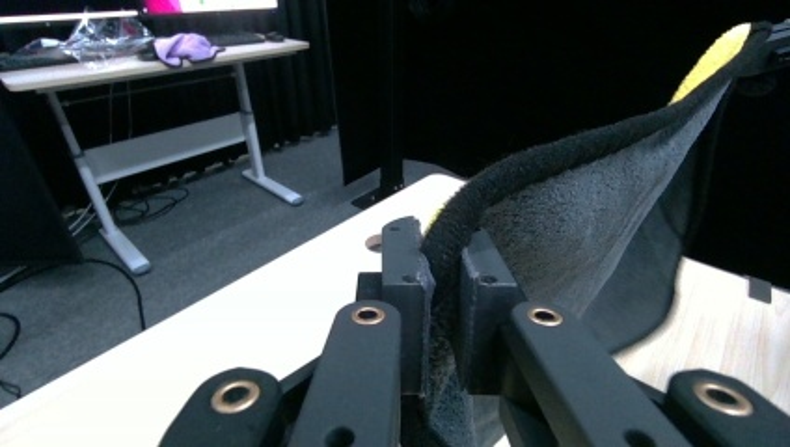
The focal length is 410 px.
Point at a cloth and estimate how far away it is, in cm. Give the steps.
Location: (187, 45)
Edge pixels: (157, 54), (210, 43)
Apparent span = √((210 − 157)² + (54 − 43)²) = 54 px
True span ≈ 20.1 cm
Distance = focal length × true span ÷ apparent span = 410 × 20.1 ÷ 54 = 152.6 cm
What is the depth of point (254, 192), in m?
2.387
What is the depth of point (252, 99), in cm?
271.0
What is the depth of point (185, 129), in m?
2.148
